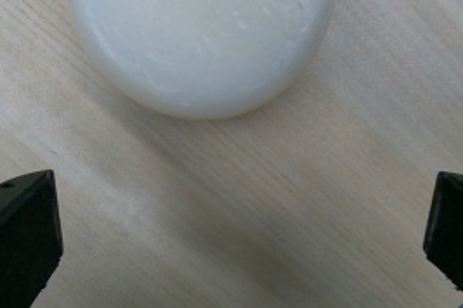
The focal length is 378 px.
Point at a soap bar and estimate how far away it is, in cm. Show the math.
Position in the image: (204, 24)
Endpoints: (80, 35), (323, 35)
Size in the image = 323 - 80 = 243 px
Real size ≈ 6.1 cm
Depth = focal length * real size / size in the image = 378 * 6.1 / 243 = 9.5 cm
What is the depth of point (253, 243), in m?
0.137
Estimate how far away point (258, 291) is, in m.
0.141
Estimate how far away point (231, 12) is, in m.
0.090
